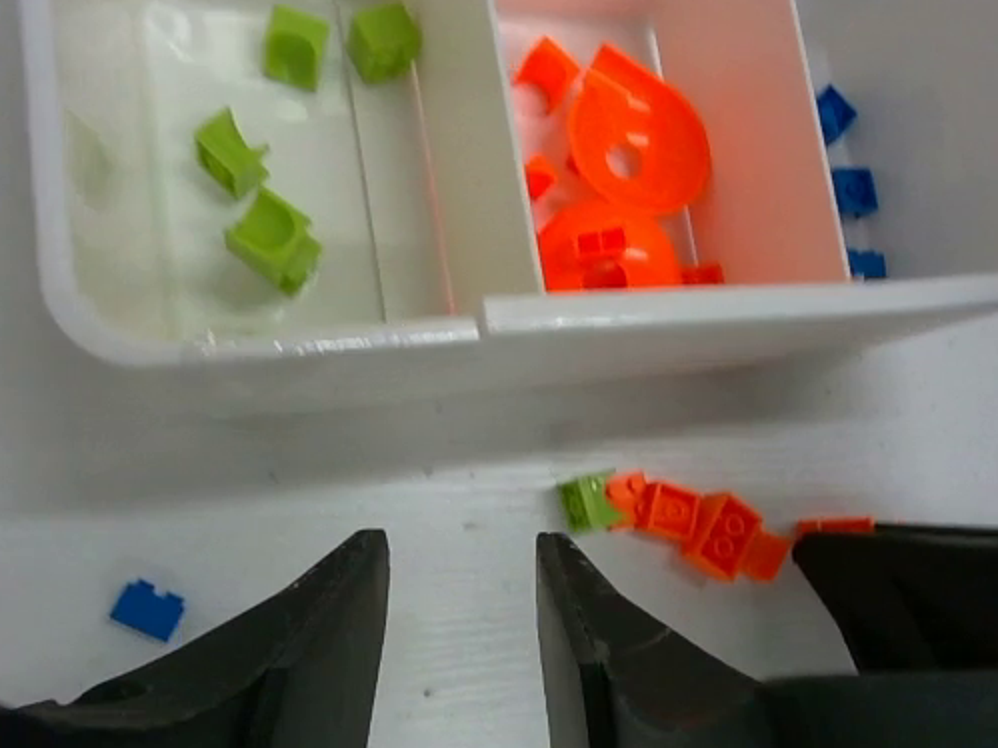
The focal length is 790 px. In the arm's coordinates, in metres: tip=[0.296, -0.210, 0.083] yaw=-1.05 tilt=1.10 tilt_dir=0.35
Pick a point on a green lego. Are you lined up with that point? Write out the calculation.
Green lego: pixel (385, 41)
Going straight down, the gripper lands at: (398, 570)
Gap right in the image ≈ -0.011 m
Gap up in the image ≈ 0.148 m
Image right, in the arm's axes = (cos(yaw), sin(yaw)) = (cos(-1.05), sin(-1.05)) = (0.498, -0.867)
Image up, in the arm's axes = (-sin(yaw), cos(yaw)) = (0.867, 0.498)
Move = gap right · image right + gap up · image up = -0.011 · (0.498, -0.867) + 0.148 · (0.867, 0.498) = (0.123, 0.083) m
Target = tip + move = (0.296, -0.210) + (0.123, 0.083) = (0.419, -0.127) m
Length of the move = √(0.123² + 0.083²) = 0.148 m
Lined up (within 0.02 m)? 0.148 ≥ 0.02, so no
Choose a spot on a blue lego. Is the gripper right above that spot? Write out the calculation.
Blue lego: pixel (149, 613)
Going straight down, the gripper lands at: (398, 570)
Gap right in the image ≈ -0.064 m
Gap up in the image ≈ -0.012 m
Image right, in the arm's axes = (cos(yaw), sin(yaw)) = (cos(-1.05), sin(-1.05)) = (0.498, -0.867)
Image up, in the arm's axes = (-sin(yaw), cos(yaw)) = (0.867, 0.498)
Move = gap right · image right + gap up · image up = -0.064 · (0.498, -0.867) + (-0.012) · (0.867, 0.498) = (-0.042, 0.050) m
Target = tip + move = (0.296, -0.210) + (-0.042, 0.050) = (0.254, -0.160) m
Length of the move = √((-0.042)² + 0.050²) = 0.065 m
Lined up (within 0.02 m)? 0.065 ≥ 0.02, so no
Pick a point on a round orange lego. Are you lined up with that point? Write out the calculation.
Round orange lego: pixel (639, 137)
Going straight down, the gripper lands at: (398, 570)
Gap right in the image ≈ 0.068 m
Gap up in the image ≈ 0.130 m
Image right, in the arm's axes = (cos(yaw), sin(yaw)) = (cos(-1.05), sin(-1.05)) = (0.498, -0.867)
Image up, in the arm's axes = (-sin(yaw), cos(yaw)) = (0.867, 0.498)
Move = gap right · image right + gap up · image up = 0.068 · (0.498, -0.867) + 0.130 · (0.867, 0.498) = (0.147, 0.006) m
Target = tip + move = (0.296, -0.210) + (0.147, 0.006) = (0.443, -0.204) m
Length of the move = √(0.147² + 0.006²) = 0.147 m
Lined up (within 0.02 m)? 0.147 ≥ 0.02, so no
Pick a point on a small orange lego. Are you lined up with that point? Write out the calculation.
Small orange lego: pixel (719, 547)
Going straight down, the gripper lands at: (398, 570)
Gap right in the image ≈ 0.098 m
Gap up in the image ≈ 0.007 m
Image right, in the arm's axes = (cos(yaw), sin(yaw)) = (cos(-1.05), sin(-1.05)) = (0.498, -0.867)
Image up, in the arm's axes = (-sin(yaw), cos(yaw)) = (0.867, 0.498)
Move = gap right · image right + gap up · image up = 0.098 · (0.498, -0.867) + 0.007 · (0.867, 0.498) = (0.055, -0.081) m
Target = tip + move = (0.296, -0.210) + (0.055, -0.081) = (0.351, -0.291) m
Length of the move = √(0.055² + (-0.081)²) = 0.098 m
Lined up (within 0.02 m)? 0.098 ≥ 0.02, so no
